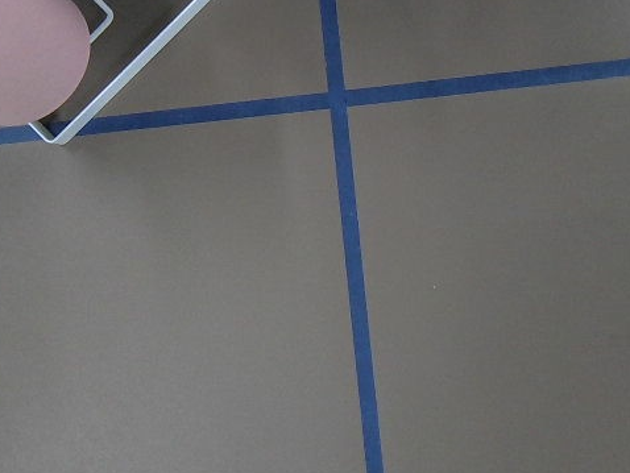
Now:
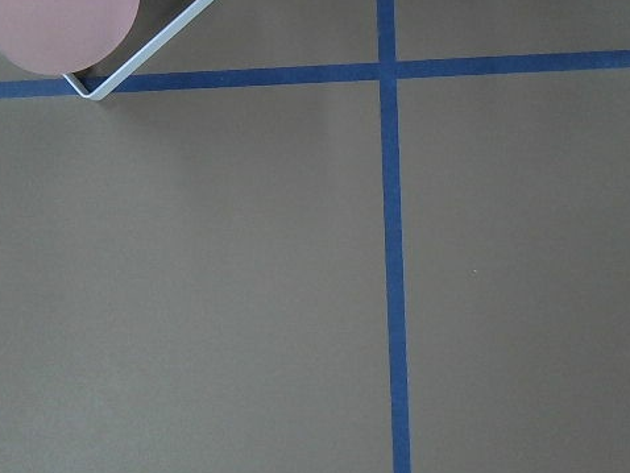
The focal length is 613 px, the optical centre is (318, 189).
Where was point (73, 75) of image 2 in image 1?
[38, 122]
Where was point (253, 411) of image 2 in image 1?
[229, 436]
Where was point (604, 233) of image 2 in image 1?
[554, 243]
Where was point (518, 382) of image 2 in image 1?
[482, 393]
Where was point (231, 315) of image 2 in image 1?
[201, 344]
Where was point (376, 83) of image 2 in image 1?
[327, 112]
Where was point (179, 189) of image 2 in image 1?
[145, 224]
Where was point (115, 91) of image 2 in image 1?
[78, 135]
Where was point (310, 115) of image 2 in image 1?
[266, 146]
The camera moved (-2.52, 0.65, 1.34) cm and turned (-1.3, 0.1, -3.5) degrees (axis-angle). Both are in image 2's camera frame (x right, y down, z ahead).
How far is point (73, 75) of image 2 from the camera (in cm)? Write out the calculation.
Match in image 1: (38, 122)
Lens distortion: small
Corrected for the turn = (38, 122) rotated by (1.3, -0.1, 3.5) degrees = (41, 91)
Parallax in x = 41 − 73 = -32 px
Pixels from centre = 41 − 318 = -277 px
Depth = (focal length × move right − pixels from centre × move ahead) / parallax = (613 × (-2.52) − (-277) × 1.34) / (-32) = (-1544.76 − (-371.18)) / (-32) = -1173.58 / (-32) = 36.7 cm
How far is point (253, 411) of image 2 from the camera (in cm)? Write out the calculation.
Match in image 1: (229, 436)
Lens distortion: small
Corrected for the turn = (229, 436) rotated by (1.3, -0.1, 3.5) degrees = (214, 414)
Parallax in x = 214 − 253 = -39 px
Pixels from centre = 214 − 318 = -104 px
Depth = (focal length × move right − pixels from centre × move ahead) / parallax = (613 × (-2.52) − (-104) × 1.34) / (-39) = (-1544.76 − (-139.36)) / (-39) = -1405.4 / (-39) = 36.0 cm
